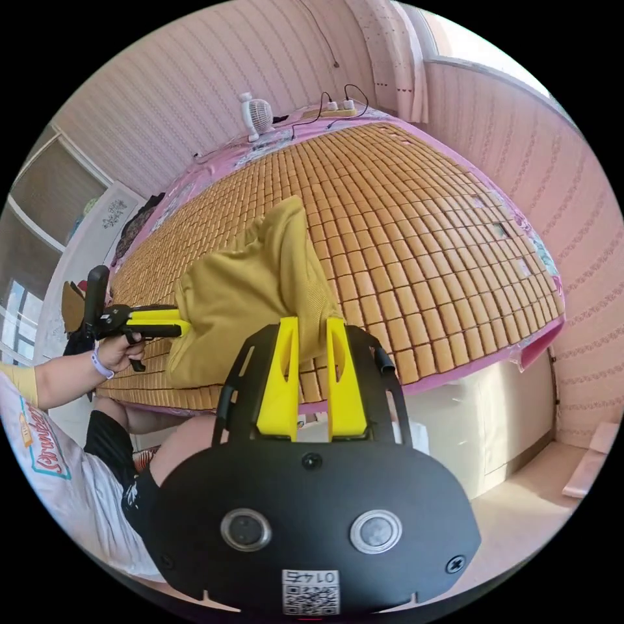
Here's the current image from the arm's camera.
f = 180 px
Input: If you measured from the camera, would point (305, 387) or point (394, 210) be closer?
Output: It's point (305, 387).
Input: which of point (311, 476) and point (431, 231) does the camera see from farther away
Output: Point (431, 231), it's more distant.
Input: What distance is point (275, 195) from the camera at? Roughly is fine.
Output: It's about 0.33 metres away.
Input: When you look at this photo, can you tell me which of the two, point (213, 173) or point (447, 244), is positioned farther away from the camera that took it?
Output: Point (213, 173) is further away.
Input: Between point (394, 210) and point (213, 173), what's the distance? Roughly is fine.
Output: Looks like 0.78 metres.
Input: What's the straight distance from point (447, 244) over to point (311, 476)? Roughly is fine.
Output: Close to 0.27 metres.
Input: Give the 3D distance separating point (305, 387) and point (275, 195). Roughly is fine.
Output: Around 0.36 metres.
